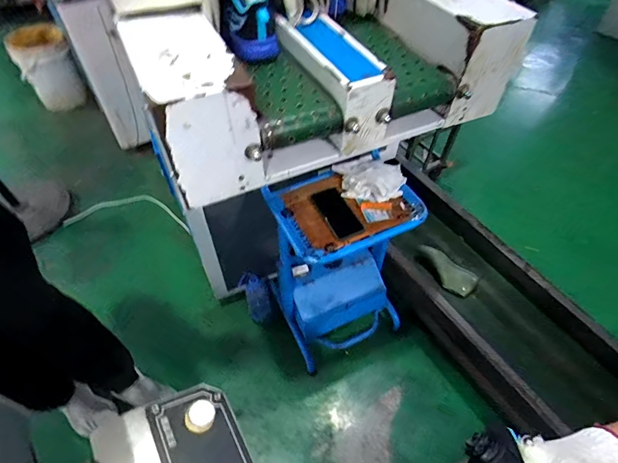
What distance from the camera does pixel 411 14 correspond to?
33.22 inches

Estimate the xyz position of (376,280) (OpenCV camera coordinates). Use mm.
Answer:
(243, 176, 1345)

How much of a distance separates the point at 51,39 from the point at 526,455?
8.782ft

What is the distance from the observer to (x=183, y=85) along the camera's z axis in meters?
0.54

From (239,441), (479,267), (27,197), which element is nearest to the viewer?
(239,441)

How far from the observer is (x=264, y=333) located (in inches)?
53.03

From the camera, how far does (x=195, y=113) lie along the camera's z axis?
544mm

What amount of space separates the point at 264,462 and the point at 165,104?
1060mm

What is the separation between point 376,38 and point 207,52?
1.441ft

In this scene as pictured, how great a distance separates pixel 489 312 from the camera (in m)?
1.27

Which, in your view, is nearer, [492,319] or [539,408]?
[539,408]

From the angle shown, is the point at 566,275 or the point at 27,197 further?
the point at 566,275

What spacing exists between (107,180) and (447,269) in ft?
5.43

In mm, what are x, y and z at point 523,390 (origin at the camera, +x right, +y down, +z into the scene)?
(608, 451, 1060)

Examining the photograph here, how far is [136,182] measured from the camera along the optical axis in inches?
73.91

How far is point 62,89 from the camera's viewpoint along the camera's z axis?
2218mm

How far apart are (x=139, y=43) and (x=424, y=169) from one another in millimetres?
1589

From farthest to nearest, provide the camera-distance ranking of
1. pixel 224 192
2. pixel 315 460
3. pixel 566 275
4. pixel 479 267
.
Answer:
1. pixel 566 275
2. pixel 479 267
3. pixel 315 460
4. pixel 224 192

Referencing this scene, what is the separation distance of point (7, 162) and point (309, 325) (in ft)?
6.42

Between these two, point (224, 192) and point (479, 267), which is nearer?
point (224, 192)

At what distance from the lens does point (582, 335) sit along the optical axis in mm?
1212

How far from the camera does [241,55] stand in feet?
2.53

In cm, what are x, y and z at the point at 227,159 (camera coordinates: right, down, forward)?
(-13.5, -11.9, 62.9)
